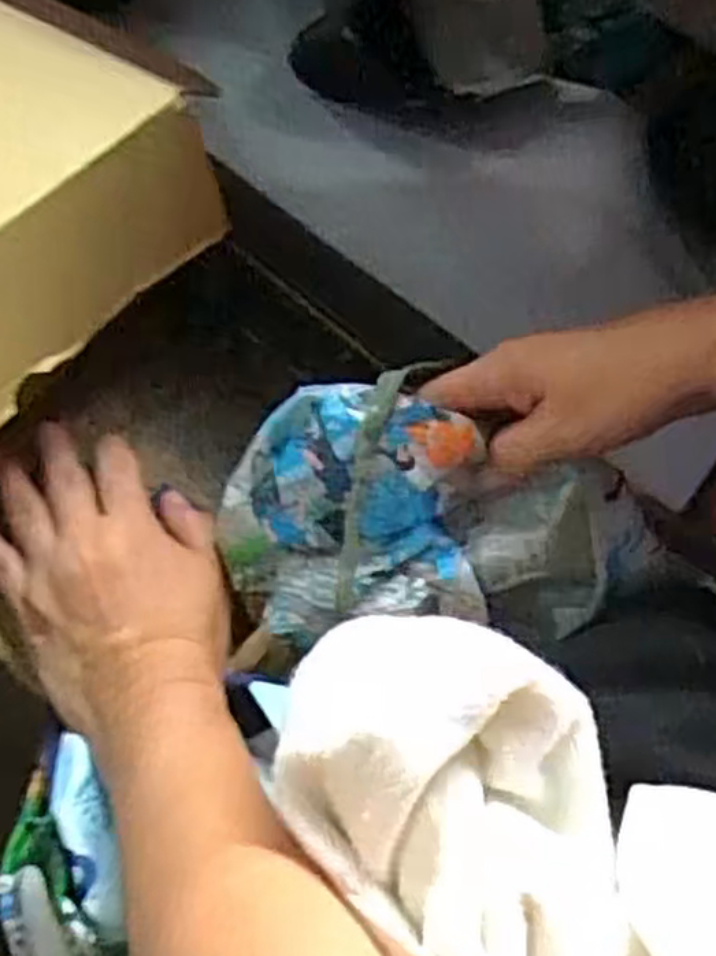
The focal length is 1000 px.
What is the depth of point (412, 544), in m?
0.395
